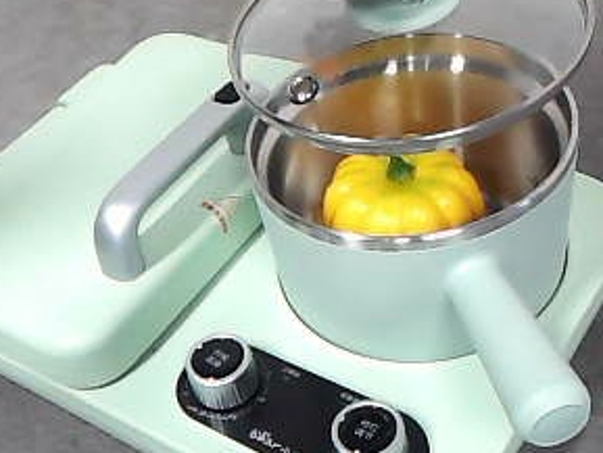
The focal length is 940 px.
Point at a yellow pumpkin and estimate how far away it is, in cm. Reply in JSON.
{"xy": [405, 195], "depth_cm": 46.8}
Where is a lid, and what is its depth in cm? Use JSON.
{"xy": [416, 9], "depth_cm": 43.9}
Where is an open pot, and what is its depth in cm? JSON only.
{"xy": [405, 295], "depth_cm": 42.4}
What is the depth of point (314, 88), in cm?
43.8
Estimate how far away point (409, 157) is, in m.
0.481
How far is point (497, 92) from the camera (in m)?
0.433
